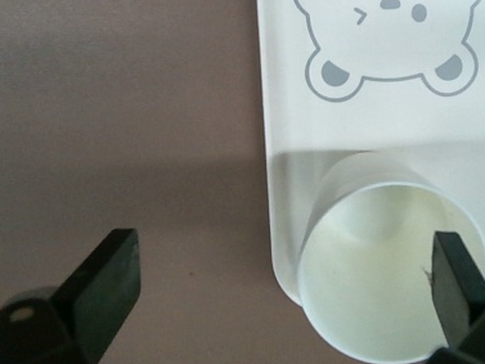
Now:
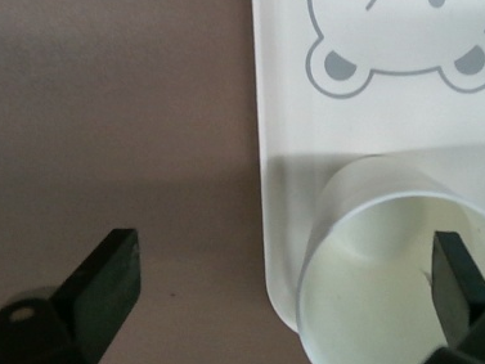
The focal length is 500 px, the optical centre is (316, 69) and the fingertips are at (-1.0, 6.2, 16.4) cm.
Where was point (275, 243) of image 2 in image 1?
[280, 228]
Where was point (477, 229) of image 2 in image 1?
[450, 213]
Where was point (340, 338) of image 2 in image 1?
[335, 305]
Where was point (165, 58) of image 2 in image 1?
[181, 67]
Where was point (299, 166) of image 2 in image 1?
[300, 161]
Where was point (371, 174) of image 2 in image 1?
[362, 167]
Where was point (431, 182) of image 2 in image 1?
[413, 174]
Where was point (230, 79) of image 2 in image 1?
[239, 85]
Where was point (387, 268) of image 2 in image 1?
[375, 247]
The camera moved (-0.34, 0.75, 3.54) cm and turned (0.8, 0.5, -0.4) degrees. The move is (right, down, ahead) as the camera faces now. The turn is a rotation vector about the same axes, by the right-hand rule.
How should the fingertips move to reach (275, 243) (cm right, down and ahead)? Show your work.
Match in image 1: (280, 228)
Lens distortion: small
Without the rotation = (280, 228) rotated by (-0.8, -0.5, 0.4) degrees = (274, 236)
Parallax in y = 236 − 243 = -7 px, too small to triangulate
Depth ≈ 23.9 cm
Right of the camera = (x − centre x) × depth / focal length = (275 − 316) × 23.9 / 500 = -2.0 cm
Down from the camera = (y − centre y) × depth / focal length = (243 − 69) × 23.9 / 500 = 8.3 cm
Offset = (right, down, depth) − fingertips = (-2.0, 8.3, 23.9) − (-1.0, 6.2, 16.4) = (-1.0, 2.1, 7.5) cm
Between the fingers? no
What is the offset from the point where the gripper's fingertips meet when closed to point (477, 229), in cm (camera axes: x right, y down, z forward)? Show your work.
Match in image 1: (450, 213)
Lens distortion: small
Without the rotation = (450, 213) rotated by (-0.8, -0.5, 0.4) degrees = (445, 221)
Parallax in x = 445 − 477 = -32 px
Pixels from centre = 445 − 316 = 129 px
Depth = (focal length × move right − pixels from centre × move ahead) / parallax = (500 × (-0.34) − 129 × 3.54) / (-32) = (-170 − 456.66) / (-32) = -626.66 / (-32) = 19.6 cm
Right of the camera = (x − centre x) × depth / focal length = (477 − 316) × 19.6 / 500 = 6.3 cm
Down from the camera = (y − centre y) × depth / focal length = (229 − 69) × 19.6 / 500 = 6.3 cm
Offset = (right, down, depth) − fingertips = (6.3, 6.3, 19.6) − (-1.0, 6.2, 16.4) = (7.3, 0.1, 3.2) cm
Between the fingers? no
